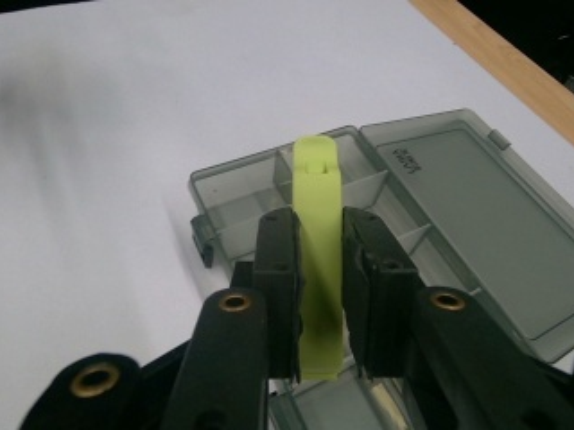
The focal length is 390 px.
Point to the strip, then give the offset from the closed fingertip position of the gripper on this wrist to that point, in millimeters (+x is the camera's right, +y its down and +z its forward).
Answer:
(316, 196), offset (-1, -11, -22)

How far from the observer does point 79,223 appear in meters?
0.276

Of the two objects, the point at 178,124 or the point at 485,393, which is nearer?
the point at 485,393

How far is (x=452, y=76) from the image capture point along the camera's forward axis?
410 mm

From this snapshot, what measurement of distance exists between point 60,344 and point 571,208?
1.239ft

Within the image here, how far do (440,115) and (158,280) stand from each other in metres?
0.273

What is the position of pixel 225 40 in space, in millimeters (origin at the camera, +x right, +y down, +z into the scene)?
(-66, -185, 410)

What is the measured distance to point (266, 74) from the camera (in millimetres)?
385

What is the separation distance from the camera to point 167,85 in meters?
0.364

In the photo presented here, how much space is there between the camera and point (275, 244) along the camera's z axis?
7.9 cm

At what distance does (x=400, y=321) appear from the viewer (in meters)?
0.073

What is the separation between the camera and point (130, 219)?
28.1cm

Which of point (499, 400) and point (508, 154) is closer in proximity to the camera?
point (499, 400)

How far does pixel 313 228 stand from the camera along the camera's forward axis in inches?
3.53

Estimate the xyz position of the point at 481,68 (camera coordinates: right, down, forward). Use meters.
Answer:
(0.209, -0.157, 0.419)

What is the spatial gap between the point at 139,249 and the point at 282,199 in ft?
0.358

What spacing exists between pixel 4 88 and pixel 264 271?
39.2cm

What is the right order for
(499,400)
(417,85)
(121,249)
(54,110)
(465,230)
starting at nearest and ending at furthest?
1. (499,400)
2. (121,249)
3. (465,230)
4. (54,110)
5. (417,85)
